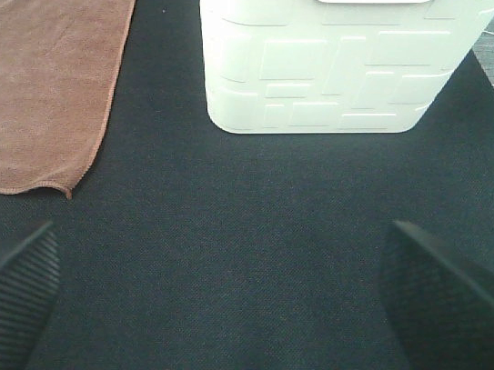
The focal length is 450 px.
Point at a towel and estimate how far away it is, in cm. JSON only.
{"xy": [21, 80], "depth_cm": 49.1}
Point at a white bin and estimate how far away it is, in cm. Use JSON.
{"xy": [338, 53], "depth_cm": 35.3}
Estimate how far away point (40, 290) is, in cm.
9.9
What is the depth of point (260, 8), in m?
0.313
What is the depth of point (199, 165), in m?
0.432
